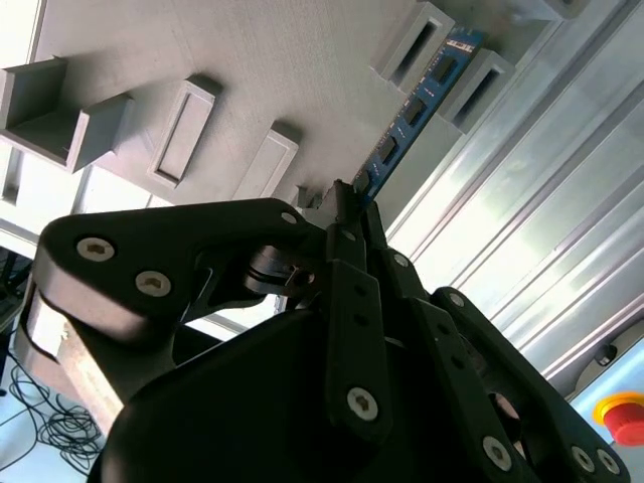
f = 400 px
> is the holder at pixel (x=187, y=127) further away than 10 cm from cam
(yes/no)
Yes
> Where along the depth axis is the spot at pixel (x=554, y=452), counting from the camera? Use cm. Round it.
8 cm
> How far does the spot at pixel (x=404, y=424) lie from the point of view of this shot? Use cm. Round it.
7 cm
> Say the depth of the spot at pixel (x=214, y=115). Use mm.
210 mm
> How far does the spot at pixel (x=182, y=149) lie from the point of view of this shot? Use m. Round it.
0.21 m
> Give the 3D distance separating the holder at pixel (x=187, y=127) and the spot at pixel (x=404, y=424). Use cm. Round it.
18 cm
